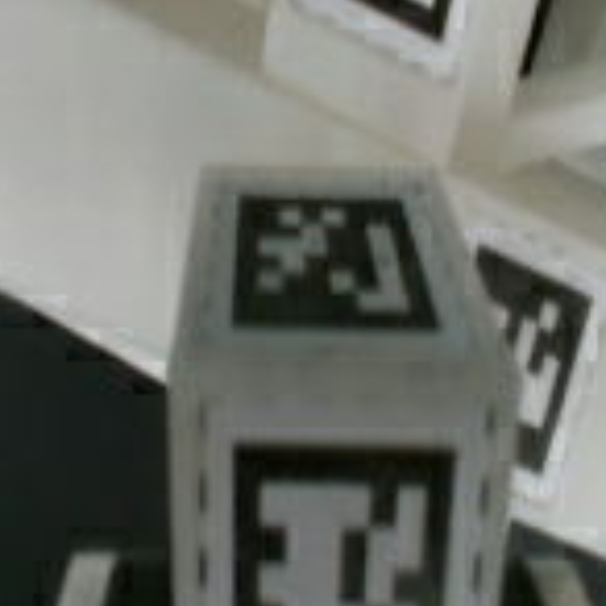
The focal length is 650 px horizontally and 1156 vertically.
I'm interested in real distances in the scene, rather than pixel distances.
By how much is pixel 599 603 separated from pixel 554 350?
0.158m

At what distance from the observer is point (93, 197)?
0.339 ft

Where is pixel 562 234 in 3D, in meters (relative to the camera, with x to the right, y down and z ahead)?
(0.042, -0.006, 0.109)

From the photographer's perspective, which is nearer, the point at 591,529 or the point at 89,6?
the point at 89,6

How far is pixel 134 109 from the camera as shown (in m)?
0.100

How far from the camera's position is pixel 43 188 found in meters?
0.103

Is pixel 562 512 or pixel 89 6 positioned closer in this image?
pixel 89 6

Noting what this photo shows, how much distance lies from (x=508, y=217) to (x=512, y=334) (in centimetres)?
1.2

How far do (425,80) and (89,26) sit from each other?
0.170 ft

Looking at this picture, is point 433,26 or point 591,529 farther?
point 591,529

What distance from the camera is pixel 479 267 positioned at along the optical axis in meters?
0.110

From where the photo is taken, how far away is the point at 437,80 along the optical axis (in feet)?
0.336

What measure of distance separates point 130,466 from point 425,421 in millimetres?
186

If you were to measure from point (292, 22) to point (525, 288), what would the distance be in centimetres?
4.6

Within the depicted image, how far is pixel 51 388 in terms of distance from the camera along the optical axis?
0.218 m

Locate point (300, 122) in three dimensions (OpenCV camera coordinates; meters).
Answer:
(0.000, -0.016, 0.102)

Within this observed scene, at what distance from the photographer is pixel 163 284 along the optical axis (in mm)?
108

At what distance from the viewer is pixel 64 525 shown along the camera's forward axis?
0.758 feet

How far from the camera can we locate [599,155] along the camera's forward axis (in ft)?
0.574

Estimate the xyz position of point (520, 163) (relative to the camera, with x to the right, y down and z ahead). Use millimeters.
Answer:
(37, -14, 115)
